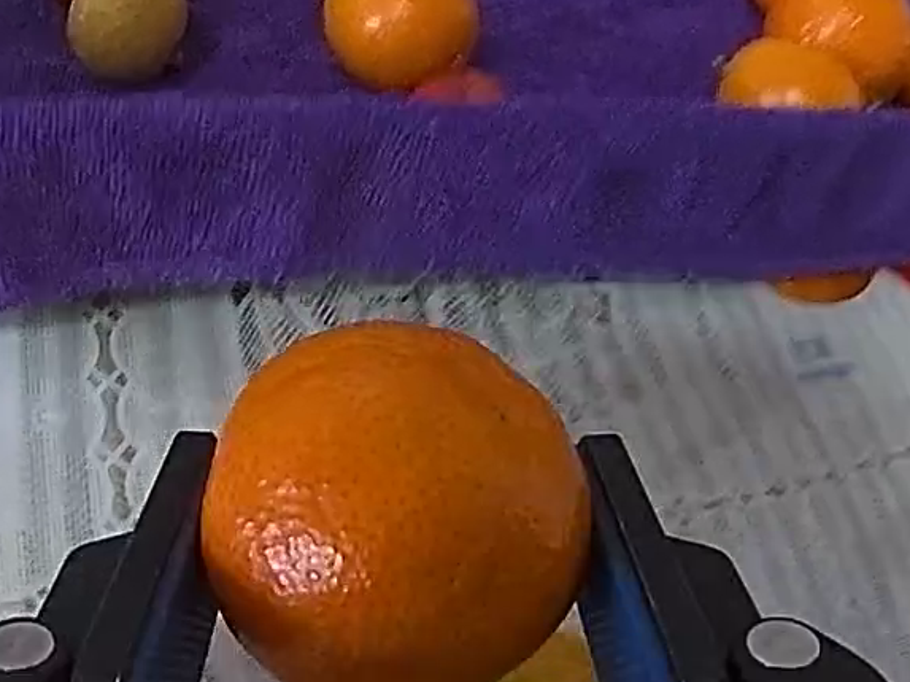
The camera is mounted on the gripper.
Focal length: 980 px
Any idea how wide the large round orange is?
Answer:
It measures about 4.0 cm.
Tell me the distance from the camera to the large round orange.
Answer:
Depth: 8.7 cm.
